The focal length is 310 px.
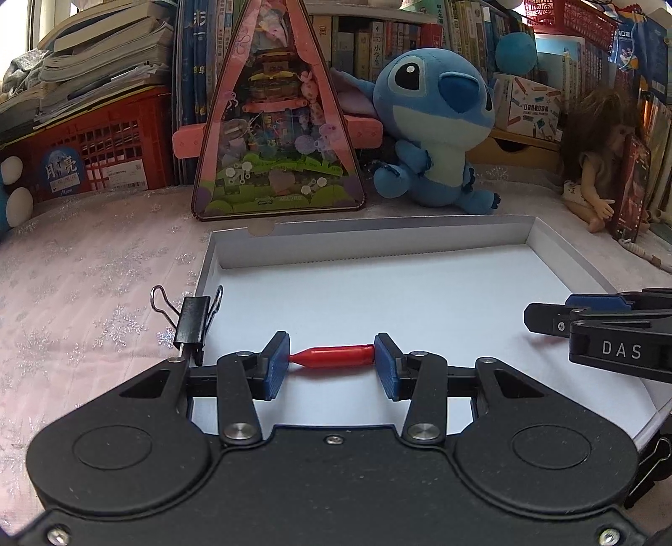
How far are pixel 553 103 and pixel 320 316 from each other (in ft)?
1.681

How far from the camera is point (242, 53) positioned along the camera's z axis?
0.722 feet

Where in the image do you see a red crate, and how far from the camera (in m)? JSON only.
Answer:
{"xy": [105, 143], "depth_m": 0.306}

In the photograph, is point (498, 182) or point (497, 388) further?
point (498, 182)

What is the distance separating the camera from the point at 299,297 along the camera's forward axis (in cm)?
20.7

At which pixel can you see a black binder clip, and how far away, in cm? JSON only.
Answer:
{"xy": [193, 319], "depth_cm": 14.3}

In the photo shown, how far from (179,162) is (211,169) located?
0.109 meters

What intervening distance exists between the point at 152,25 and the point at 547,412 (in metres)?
0.444

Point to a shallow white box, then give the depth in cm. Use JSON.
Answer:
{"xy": [370, 240], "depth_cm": 24.5}

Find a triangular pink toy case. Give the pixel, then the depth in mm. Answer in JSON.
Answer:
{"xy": [277, 126], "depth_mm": 279}

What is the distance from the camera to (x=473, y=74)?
0.259 meters

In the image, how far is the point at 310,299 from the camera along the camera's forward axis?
0.679ft

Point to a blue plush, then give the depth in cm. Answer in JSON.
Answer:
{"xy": [437, 126], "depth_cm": 28.3}

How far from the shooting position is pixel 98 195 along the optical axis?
0.321m

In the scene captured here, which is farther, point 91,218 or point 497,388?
point 91,218

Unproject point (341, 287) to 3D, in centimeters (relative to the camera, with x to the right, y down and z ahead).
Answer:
(0.5, 1.6, 21.8)

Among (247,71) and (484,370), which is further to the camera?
(247,71)

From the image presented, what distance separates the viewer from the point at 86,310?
0.180 meters

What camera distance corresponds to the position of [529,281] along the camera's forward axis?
0.759 feet

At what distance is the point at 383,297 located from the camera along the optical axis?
0.212m

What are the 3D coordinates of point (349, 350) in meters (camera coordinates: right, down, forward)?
(0.008, 0.044, 0.157)

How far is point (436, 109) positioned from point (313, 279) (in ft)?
0.674
